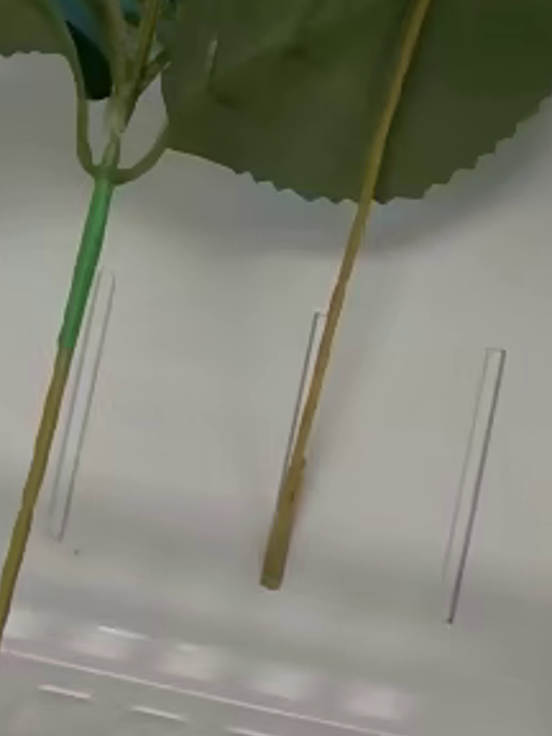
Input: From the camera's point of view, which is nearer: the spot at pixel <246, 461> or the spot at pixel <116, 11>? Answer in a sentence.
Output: Looking at the spot at pixel <246, 461> and the spot at pixel <116, 11>, what sits nearer the lens is the spot at pixel <116, 11>.
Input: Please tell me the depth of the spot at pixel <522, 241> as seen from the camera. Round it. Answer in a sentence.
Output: The distance from the camera to the spot at pixel <522, 241> is 26 centimetres.
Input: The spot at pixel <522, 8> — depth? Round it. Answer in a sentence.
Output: The camera sees the spot at pixel <522, 8> at a depth of 22 centimetres.
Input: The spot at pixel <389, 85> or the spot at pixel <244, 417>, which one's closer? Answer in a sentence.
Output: Looking at the spot at pixel <244, 417> and the spot at pixel <389, 85>, what sits nearer the lens is the spot at pixel <389, 85>.
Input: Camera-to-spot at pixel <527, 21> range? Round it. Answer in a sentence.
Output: The spot at pixel <527, 21> lies at roughly 23 centimetres from the camera.
